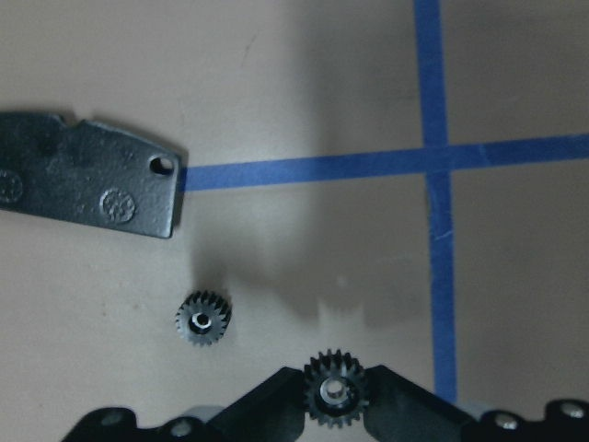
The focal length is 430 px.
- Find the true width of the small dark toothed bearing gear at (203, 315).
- 2.1 centimeters.
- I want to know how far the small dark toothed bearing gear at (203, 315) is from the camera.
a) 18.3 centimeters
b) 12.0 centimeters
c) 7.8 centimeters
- a
